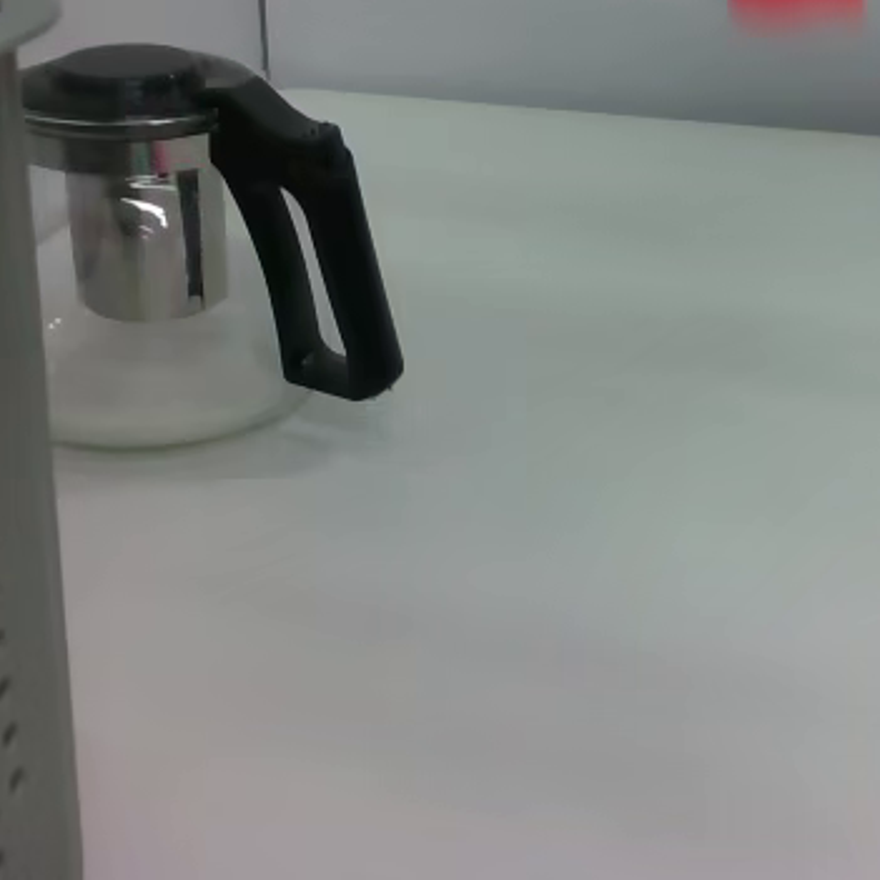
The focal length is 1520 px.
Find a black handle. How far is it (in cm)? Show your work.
Location: (267, 146)
Opposite edges: (256, 79), (363, 400)
Span in the image = sqrt((363 - 256)^2 + (400 - 79)^2) = 338 px
Physical span ≈ 10.8 cm
Distance from the camera = focal length * physical span / span in the image = 1520 * 10.8 / 338 = 48.6 cm
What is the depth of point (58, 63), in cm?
49.1
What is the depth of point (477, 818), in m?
0.352
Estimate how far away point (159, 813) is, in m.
0.353
